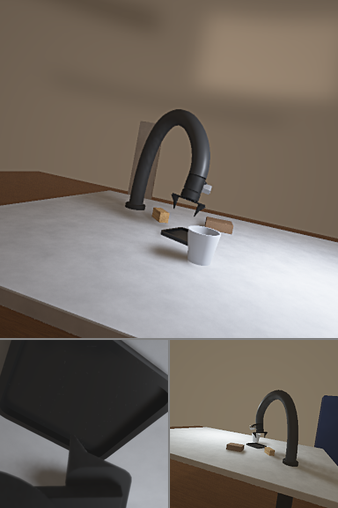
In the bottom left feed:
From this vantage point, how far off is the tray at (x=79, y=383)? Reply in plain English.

17.0 centimeters from the camera.

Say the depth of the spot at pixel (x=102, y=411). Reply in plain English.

It's 18.7 centimeters away.

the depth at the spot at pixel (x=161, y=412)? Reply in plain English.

16.7 centimeters or so.

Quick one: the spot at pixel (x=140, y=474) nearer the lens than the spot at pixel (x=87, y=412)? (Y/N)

N

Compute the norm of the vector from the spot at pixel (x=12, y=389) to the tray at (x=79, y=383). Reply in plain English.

Around 6.9 centimeters, point to point.

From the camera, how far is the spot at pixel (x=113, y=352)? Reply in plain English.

The depth is 13.8 centimeters.

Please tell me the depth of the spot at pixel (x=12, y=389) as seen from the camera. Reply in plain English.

About 18.6 centimeters from the camera.

